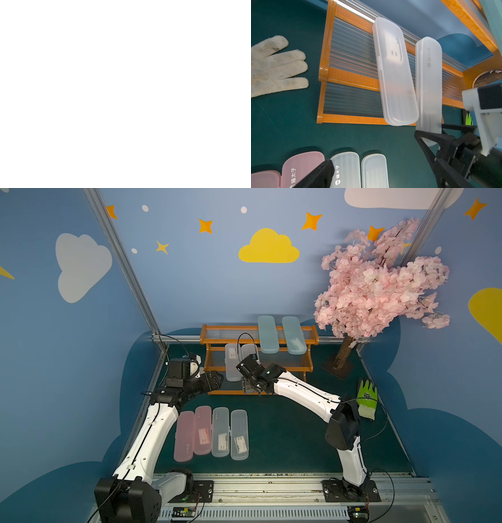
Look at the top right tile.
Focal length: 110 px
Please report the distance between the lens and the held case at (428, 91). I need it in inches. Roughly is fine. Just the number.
9
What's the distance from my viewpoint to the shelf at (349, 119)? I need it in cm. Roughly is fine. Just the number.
28
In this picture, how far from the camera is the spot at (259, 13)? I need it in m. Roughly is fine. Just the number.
0.29
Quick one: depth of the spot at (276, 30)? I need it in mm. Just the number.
298
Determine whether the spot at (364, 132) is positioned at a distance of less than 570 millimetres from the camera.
yes
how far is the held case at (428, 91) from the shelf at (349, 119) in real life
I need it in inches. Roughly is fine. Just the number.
8
